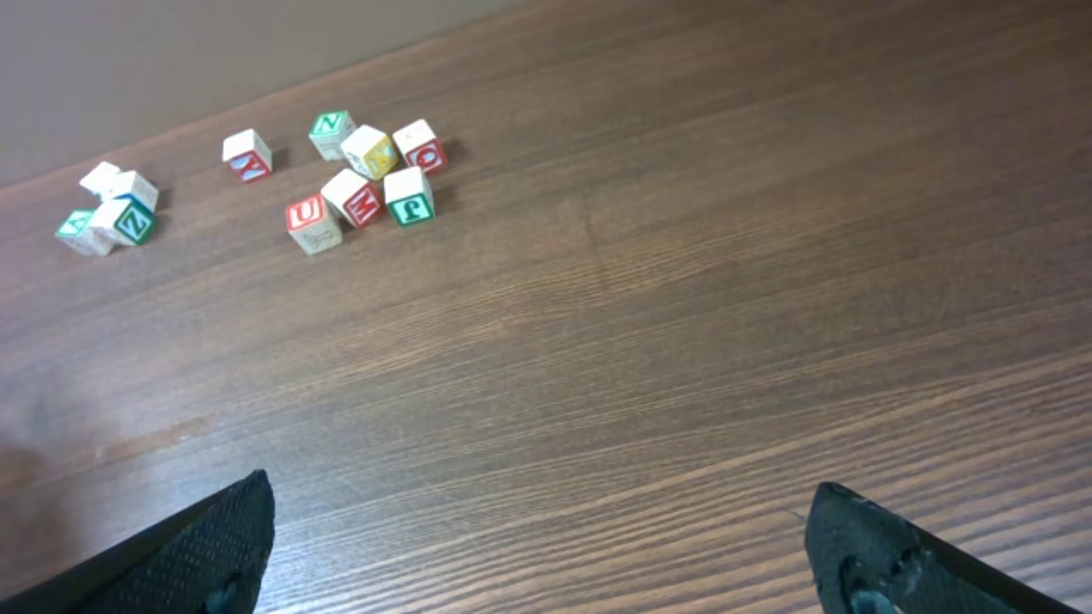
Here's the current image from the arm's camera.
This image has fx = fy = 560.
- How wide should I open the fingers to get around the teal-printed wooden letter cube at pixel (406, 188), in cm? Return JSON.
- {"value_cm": 3}
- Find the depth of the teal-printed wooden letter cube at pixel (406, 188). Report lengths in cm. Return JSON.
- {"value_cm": 42}
